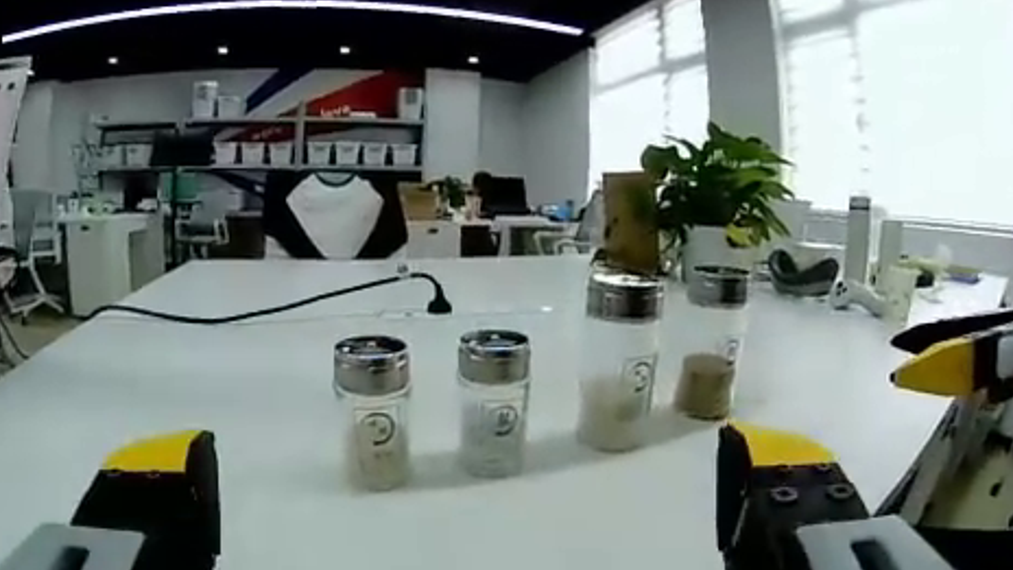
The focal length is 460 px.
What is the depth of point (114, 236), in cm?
257.5
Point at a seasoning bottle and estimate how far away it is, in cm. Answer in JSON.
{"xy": [372, 363], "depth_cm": 23.4}
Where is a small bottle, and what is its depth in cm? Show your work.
Pixel: (492, 357)
Edge pixels: (461, 404), (527, 404)
Size in the image = 527 − 461 = 66 px
Physical size ≈ 3.9 cm
Distance = focal length × physical size / size in the image = 460 × 3.9 / 66 = 27.2 cm
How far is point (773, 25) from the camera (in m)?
2.169
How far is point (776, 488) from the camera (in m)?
0.067
